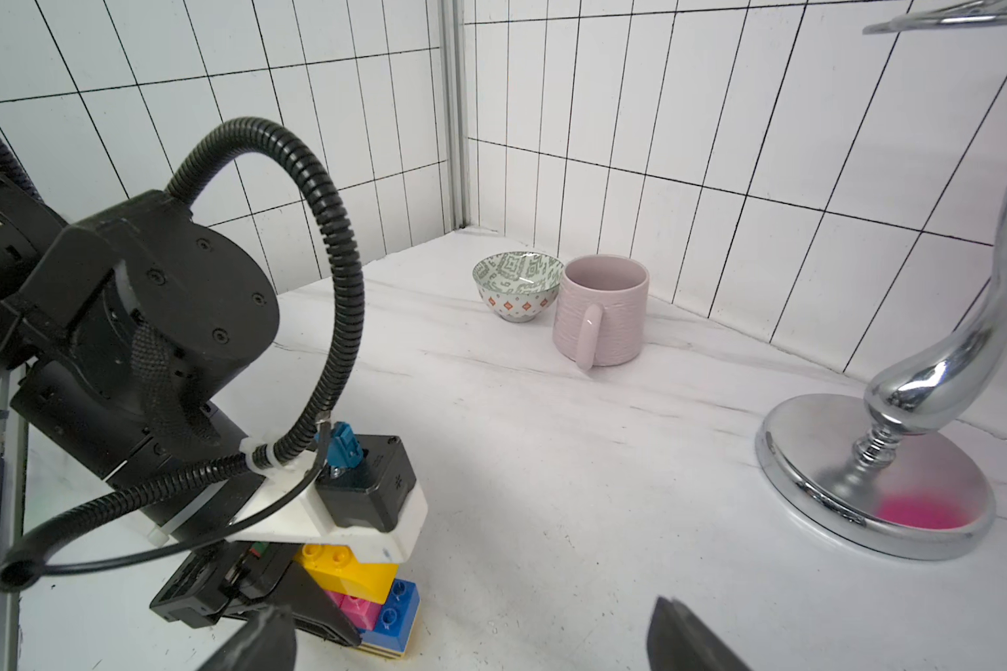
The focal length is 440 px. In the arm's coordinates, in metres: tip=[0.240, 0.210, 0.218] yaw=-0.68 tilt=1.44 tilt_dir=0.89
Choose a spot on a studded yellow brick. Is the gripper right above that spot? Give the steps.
Studded yellow brick: at (365, 580)
Going straight down, the gripper lands: below the picture
Offset right in the picture ≈ -0.058 m
Offset up in the picture ≈ 0.087 m
Picture right, in the arm's axes = (cos(yaw), sin(yaw)) = (cos(-0.68), sin(-0.68)) = (0.778, -0.629)
Picture up, in the arm's axes = (-sin(yaw), cos(yaw)) = (0.629, 0.778)
Move = offset right × picture right + offset up × picture up = -0.058 × (0.778, -0.629) + 0.087 × (0.629, 0.778) = (0.010, 0.104) m
Target = tip + move = (0.240, 0.210) + (0.010, 0.104) = (0.250, 0.314) m
Length of the move = √(0.010² + 0.104²) = 0.104 m
Lined up (within 0.02 m)? 0.104 ≥ 0.02, so no
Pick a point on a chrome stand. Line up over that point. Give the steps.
Chrome stand: at (863, 466)
Going straight down, the gripper lands: below the picture
Offset right in the picture ≈ 0.306 m
Offset up in the picture ≈ 0.202 m
Picture right, in the arm's axes = (cos(yaw), sin(yaw)) = (cos(-0.68), sin(-0.68)) = (0.778, -0.629)
Picture up, in the arm's axes = (-sin(yaw), cos(yaw)) = (0.629, 0.778)
Move = offset right × picture right + offset up × picture up = 0.306 × (0.778, -0.629) + 0.202 × (0.629, 0.778) = (0.365, -0.035) m
Target = tip + move = (0.240, 0.210) + (0.365, -0.035) = (0.605, 0.175) m
Length of the move = √(0.365² + (-0.035)²) = 0.367 m
Lined up to begin with (within 0.02 m)? 0.367 ≥ 0.02, so no
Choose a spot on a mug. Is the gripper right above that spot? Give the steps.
Mug: at (601, 305)
Going straight down, the gripper lands: below the picture
Offset right in the picture ≈ 0.129 m
Offset up in the picture ≈ 0.356 m
Picture right, in the arm's axes = (cos(yaw), sin(yaw)) = (cos(-0.68), sin(-0.68)) = (0.778, -0.629)
Picture up, in the arm's axes = (-sin(yaw), cos(yaw)) = (0.629, 0.778)
Move = offset right × picture right + offset up × picture up = 0.129 × (0.778, -0.629) + 0.356 × (0.629, 0.778) = (0.324, 0.196) m
Target = tip + move = (0.240, 0.210) + (0.324, 0.196) = (0.564, 0.406) m
Length of the move = √(0.324² + 0.196²) = 0.379 m
Lined up (within 0.02 m)? 0.379 ≥ 0.02, so no
